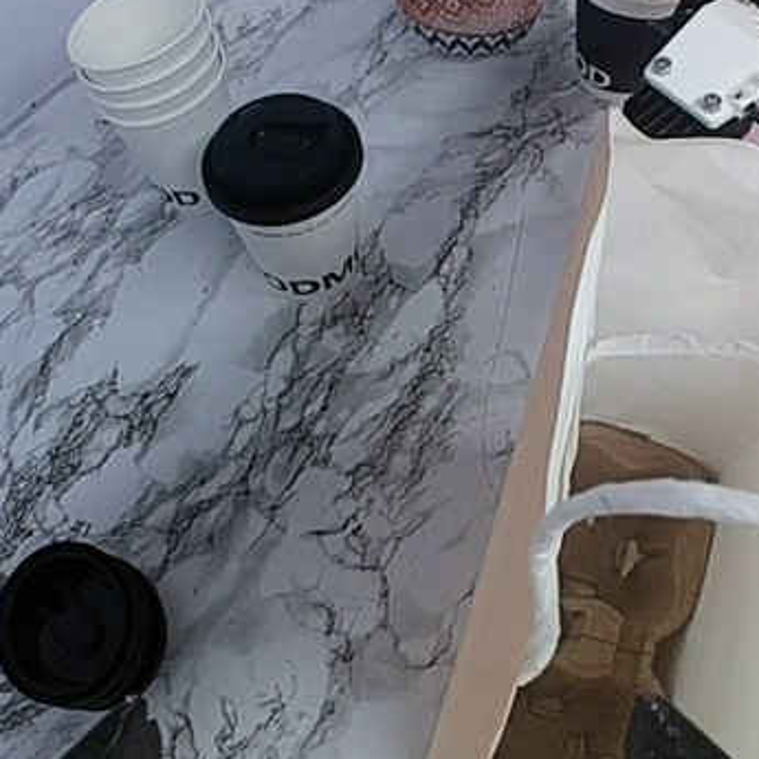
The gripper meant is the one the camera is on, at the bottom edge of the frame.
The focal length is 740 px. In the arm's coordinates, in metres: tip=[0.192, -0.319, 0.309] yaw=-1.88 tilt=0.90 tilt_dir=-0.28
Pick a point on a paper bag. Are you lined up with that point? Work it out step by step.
Paper bag: pixel (685, 322)
Going straight down, the gripper lands at: (422, 719)
Error right in the image ≈ 0.101 m
Error up in the image ≈ 0.129 m
Image right, in the arm's axes = (cos(yaw), sin(yaw)) = (cos(-1.88), sin(-1.88)) = (-0.304, -0.953)
Image up, in the arm's axes = (-sin(yaw), cos(yaw)) = (0.953, -0.304)
Move = error right × image right + error up × image up = 0.101 × (-0.304, -0.953) + 0.129 × (0.953, -0.304) = (0.092, -0.135) m
New position = tip + move = (0.192, -0.319) + (0.092, -0.135) = (0.284, -0.454) m
Distance to move = √(0.092² + (-0.135)²) = 0.163 m
Lined up (within 0.02 m)? 0.163 ≥ 0.02, so no
